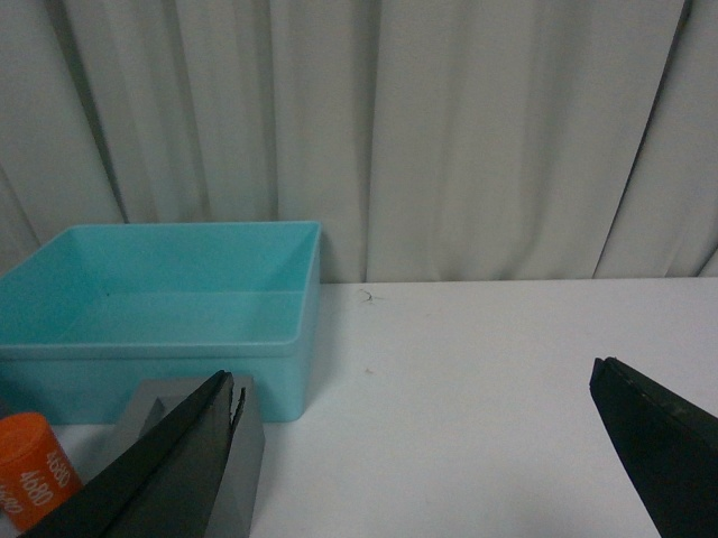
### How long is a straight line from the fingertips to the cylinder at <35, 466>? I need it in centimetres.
Roughly 32.5 centimetres.

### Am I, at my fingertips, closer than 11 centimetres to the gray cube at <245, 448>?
No.

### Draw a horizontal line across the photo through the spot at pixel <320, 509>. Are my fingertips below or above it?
Above.

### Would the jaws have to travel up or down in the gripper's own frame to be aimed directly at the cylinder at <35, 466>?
Down.

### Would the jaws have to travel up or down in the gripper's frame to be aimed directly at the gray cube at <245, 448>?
Down.

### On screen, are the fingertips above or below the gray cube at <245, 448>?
Above.

